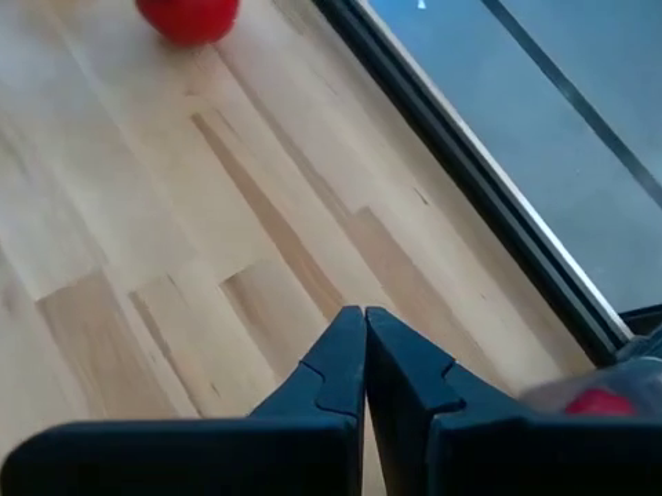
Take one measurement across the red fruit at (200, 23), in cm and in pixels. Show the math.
Real span ≈ 5.3 cm
Edge pixels: (149, 23), (233, 23)
Span in pixels = 233 − 149 = 84 px
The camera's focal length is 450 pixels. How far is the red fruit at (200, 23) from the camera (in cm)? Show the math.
Depth = focal length × real span / span in pixels = 450 × 5.3 / 84 = 28.4 cm
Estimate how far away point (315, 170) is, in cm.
31.2
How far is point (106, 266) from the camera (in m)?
0.262
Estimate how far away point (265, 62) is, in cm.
33.3
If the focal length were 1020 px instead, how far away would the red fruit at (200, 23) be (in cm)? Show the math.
Depth = focal length × real span / span in pixels = 1020 × 5.3 / 84 = 64.4 cm
